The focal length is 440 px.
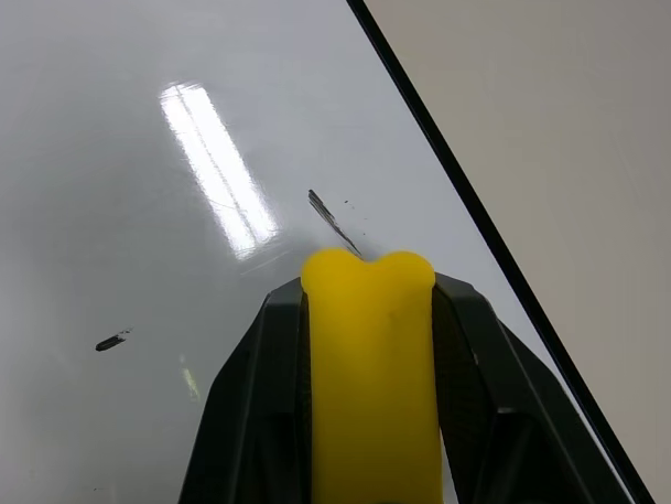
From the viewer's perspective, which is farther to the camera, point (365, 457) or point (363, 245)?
point (363, 245)

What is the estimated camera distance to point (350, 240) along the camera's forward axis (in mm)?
119

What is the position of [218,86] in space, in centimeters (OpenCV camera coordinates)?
(-3.3, -4.6, 12.0)

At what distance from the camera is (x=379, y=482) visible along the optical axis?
7.4 centimetres

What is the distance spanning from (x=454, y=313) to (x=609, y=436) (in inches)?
2.81

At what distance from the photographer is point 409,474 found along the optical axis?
0.074 meters

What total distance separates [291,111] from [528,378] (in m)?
0.091

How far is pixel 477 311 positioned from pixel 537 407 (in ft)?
0.060

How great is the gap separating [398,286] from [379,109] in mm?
63

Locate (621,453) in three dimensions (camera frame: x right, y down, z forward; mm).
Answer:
(73, 51, 111)

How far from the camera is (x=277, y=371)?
6.5 cm

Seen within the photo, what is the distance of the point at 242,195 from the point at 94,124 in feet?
0.141

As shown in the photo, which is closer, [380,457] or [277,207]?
[380,457]

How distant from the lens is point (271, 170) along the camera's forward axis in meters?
0.119

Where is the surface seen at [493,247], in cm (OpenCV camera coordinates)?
(4.4, -0.1, 12.3)

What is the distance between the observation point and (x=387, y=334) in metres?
0.082

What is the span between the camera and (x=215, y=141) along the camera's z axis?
0.118 m

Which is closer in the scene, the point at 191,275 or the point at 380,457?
the point at 380,457

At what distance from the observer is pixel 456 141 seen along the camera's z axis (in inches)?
5.16

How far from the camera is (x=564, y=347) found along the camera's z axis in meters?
0.117
